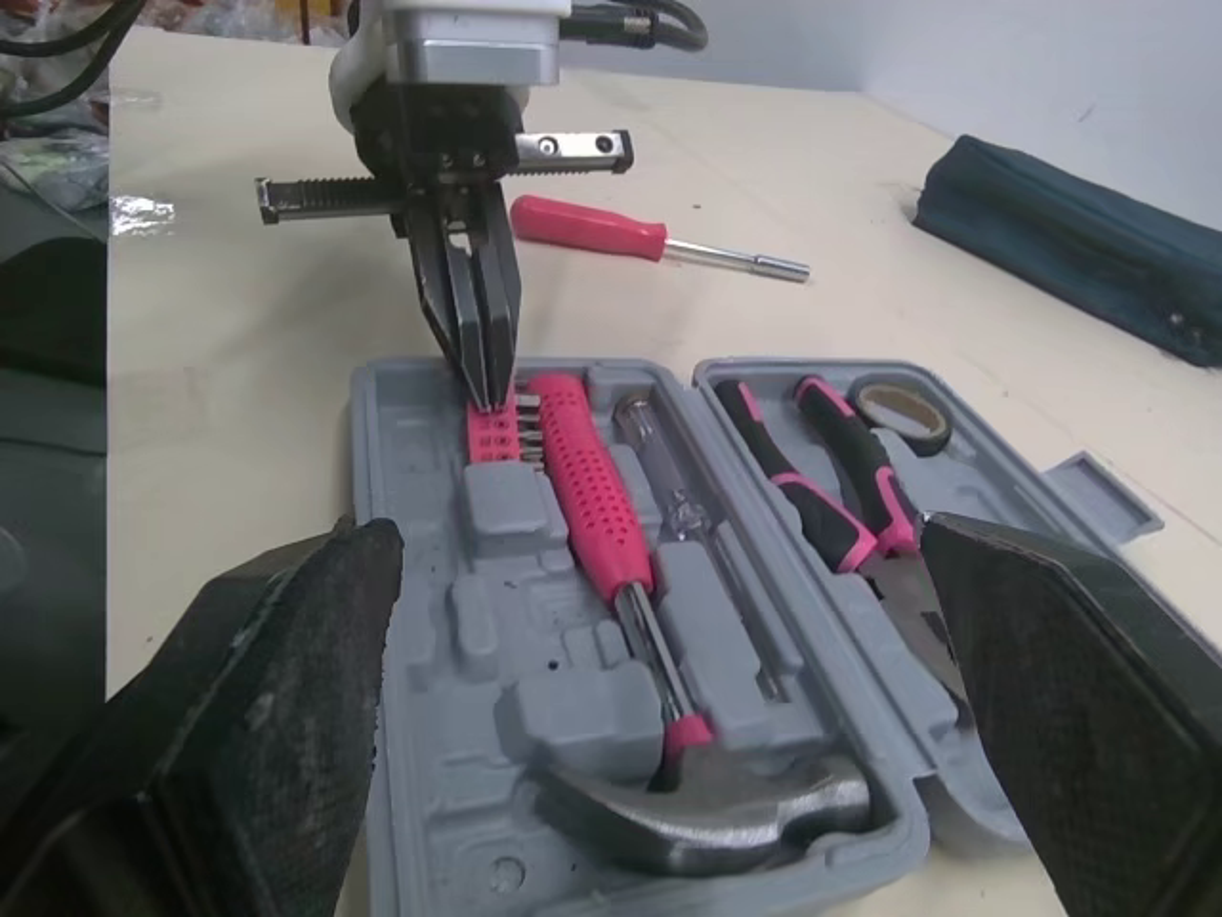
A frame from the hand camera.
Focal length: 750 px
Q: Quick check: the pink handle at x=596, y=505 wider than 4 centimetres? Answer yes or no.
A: No
